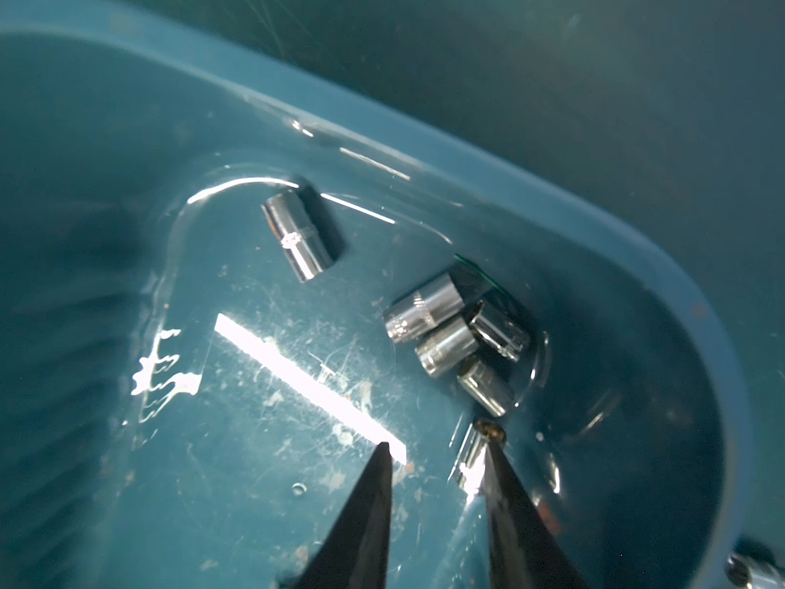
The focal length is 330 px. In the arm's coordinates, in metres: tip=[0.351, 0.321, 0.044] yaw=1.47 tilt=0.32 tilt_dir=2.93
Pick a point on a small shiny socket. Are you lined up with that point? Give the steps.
Small shiny socket: at (288, 217)
Where the gripper would land: (427, 420)
Offset right in the image ≈ -0.043 m
Offset up in the image ≈ 0.068 m
Image right, in the arm's axes = (cos(yaw), sin(yaw)) = (cos(1.47), sin(1.47)) = (0.101, 0.995)
Image up, in the arm's axes = (-sin(yaw), cos(yaw)) = (-0.995, 0.101)
Move = offset right × image right + offset up × image up = -0.043 × (0.101, 0.995) + 0.068 × (-0.995, 0.101) = (-0.072, -0.036) m
New position = tip + move = (0.351, 0.321) + (-0.072, -0.036) = (0.279, 0.285) m
Distance to move = √((-0.072)² + (-0.036)²) = 0.080 m
Lined up (within 0.02 m)? 0.080 ≥ 0.02, so no
